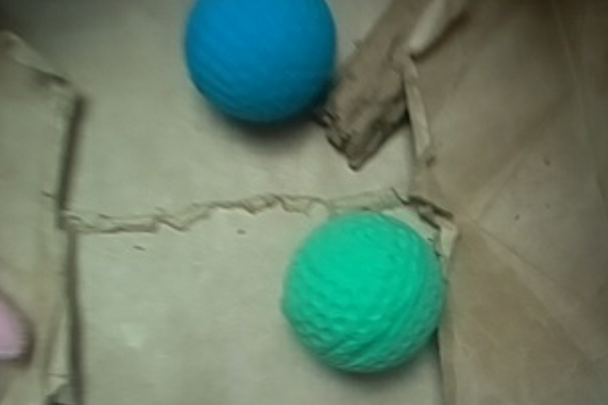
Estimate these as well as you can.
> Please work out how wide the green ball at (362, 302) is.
38 mm
